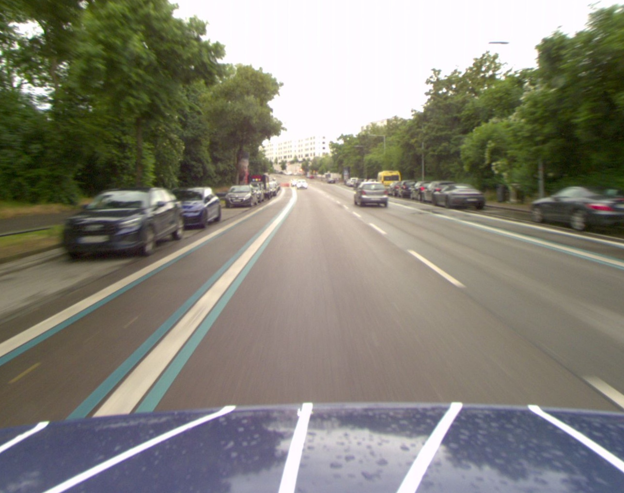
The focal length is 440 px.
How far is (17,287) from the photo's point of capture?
7767mm

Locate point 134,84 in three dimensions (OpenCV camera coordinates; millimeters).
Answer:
(-6633, -6021, 15661)

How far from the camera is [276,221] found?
59.2ft

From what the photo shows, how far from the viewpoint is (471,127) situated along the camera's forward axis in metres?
34.5

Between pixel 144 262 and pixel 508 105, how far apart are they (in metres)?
29.6

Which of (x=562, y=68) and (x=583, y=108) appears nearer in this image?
(x=583, y=108)

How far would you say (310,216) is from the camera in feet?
65.3

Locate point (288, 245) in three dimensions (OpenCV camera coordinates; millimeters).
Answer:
(-584, -61, 11225)

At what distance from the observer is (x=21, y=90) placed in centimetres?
2441

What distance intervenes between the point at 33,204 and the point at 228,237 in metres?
14.1

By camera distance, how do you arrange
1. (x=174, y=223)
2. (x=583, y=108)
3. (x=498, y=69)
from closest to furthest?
1. (x=174, y=223)
2. (x=583, y=108)
3. (x=498, y=69)

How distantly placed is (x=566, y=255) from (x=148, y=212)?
9.19 m

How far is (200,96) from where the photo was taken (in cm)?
4135

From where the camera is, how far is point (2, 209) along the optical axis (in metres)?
17.6

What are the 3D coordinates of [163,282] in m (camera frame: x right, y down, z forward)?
(-2.58, 0.57, 7.75)

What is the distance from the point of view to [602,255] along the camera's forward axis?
11947 millimetres

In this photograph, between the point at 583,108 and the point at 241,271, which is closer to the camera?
the point at 241,271

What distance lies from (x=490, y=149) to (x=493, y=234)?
11402mm

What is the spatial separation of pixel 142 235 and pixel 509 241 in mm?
8880

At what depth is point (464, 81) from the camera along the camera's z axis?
1612 inches

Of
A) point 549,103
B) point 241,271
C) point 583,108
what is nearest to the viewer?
point 241,271

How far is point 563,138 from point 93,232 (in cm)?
2164

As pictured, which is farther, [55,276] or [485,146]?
[485,146]
